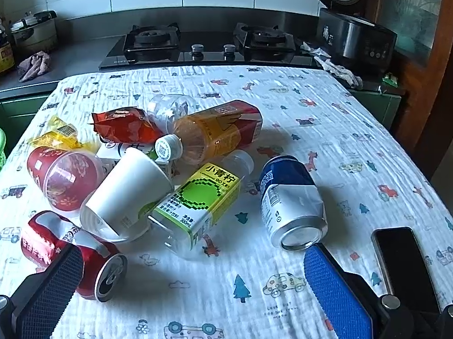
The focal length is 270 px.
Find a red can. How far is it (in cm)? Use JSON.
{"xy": [48, 230], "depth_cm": 24.4}
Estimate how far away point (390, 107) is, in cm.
79.8
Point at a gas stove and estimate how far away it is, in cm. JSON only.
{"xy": [146, 45], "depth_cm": 90.0}
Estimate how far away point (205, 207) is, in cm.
28.9
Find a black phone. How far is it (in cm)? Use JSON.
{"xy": [407, 278], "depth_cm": 23.2}
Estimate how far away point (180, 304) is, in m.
0.249
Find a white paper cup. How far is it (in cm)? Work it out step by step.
Pixel: (137, 184)
Edges: (106, 225), (155, 163)
Size in pixels = √((155 - 106)² + (225 - 163)²) = 79 px
Real size ≈ 8.3 cm
Distance from the camera = focal length · real size / size in pixels = 270 · 8.3 / 79 = 28.4 cm
